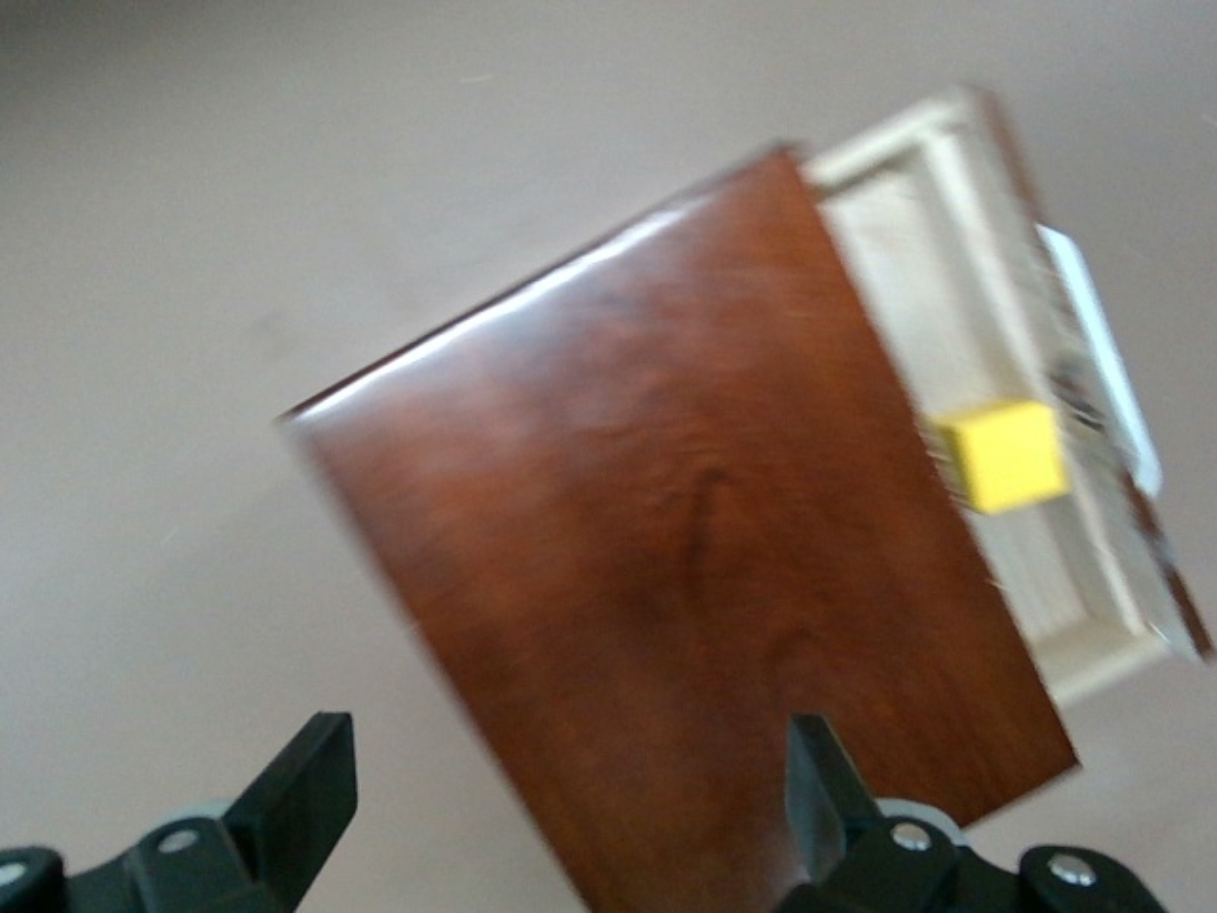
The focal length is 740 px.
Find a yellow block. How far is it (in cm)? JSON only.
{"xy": [1003, 446], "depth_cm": 38.9}
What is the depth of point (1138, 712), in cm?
59.6
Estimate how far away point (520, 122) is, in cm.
50.8
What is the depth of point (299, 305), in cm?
51.9
